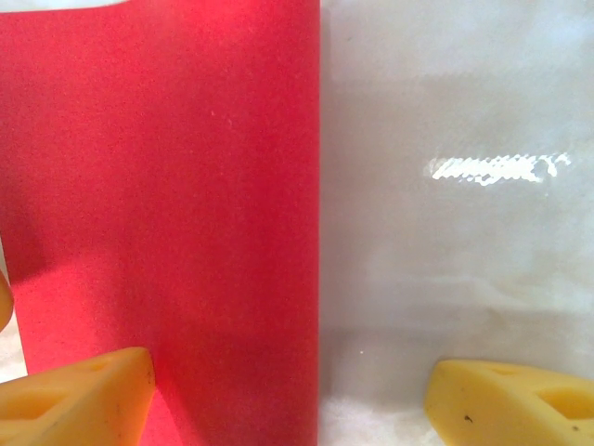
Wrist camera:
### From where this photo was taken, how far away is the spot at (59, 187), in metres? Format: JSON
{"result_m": 0.079}

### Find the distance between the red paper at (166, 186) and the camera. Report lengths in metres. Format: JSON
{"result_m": 0.072}

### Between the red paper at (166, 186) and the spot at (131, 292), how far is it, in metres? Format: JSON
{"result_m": 0.027}

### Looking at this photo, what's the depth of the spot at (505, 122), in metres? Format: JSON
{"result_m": 0.064}

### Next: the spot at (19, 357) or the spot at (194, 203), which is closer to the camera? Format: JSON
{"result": "spot at (194, 203)"}

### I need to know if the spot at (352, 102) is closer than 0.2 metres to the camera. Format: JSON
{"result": true}

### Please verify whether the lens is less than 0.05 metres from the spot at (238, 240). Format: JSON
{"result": false}

